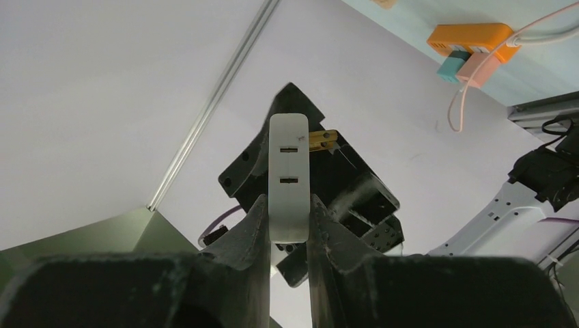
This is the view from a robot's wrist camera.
deeper of the point at (411, 108) and the point at (355, 189) = point at (411, 108)
Euclidean the point at (411, 108)–the point at (154, 14) (millimetres) = 673
farther of the point at (209, 37) and the point at (154, 14) = point at (209, 37)
the point at (542, 178) depth value (millimetres) = 448
